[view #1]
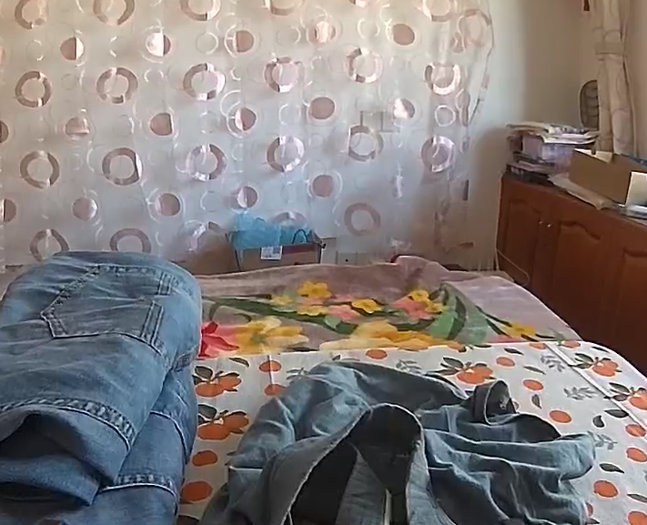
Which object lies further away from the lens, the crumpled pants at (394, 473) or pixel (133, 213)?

pixel (133, 213)

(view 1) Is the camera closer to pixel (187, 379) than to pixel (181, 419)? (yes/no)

No.

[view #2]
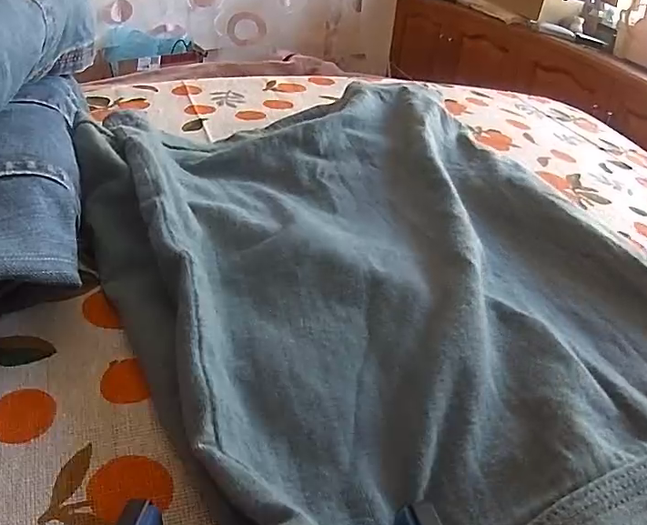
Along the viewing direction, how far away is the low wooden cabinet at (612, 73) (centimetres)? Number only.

139.4

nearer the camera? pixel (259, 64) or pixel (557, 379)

pixel (557, 379)

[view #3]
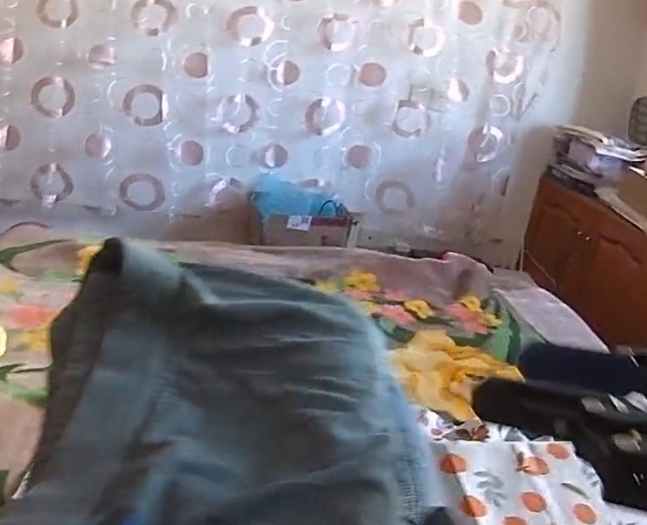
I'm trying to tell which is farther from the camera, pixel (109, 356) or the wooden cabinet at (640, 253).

wooden cabinet at (640, 253)

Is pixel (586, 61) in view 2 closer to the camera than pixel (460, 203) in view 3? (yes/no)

Yes.

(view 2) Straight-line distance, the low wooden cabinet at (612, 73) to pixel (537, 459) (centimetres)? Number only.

160.2

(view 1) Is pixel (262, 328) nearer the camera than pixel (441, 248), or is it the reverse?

pixel (262, 328)

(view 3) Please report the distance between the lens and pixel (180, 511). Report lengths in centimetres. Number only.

14.2

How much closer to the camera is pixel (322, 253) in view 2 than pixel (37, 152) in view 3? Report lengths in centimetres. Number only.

155.0

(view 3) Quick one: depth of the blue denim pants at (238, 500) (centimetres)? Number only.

14.3

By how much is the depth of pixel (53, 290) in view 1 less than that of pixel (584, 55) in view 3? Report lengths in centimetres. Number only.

166.1

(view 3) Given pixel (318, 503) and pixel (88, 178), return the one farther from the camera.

pixel (88, 178)

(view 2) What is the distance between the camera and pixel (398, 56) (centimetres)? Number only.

226.6

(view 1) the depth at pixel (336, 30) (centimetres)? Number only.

206.4

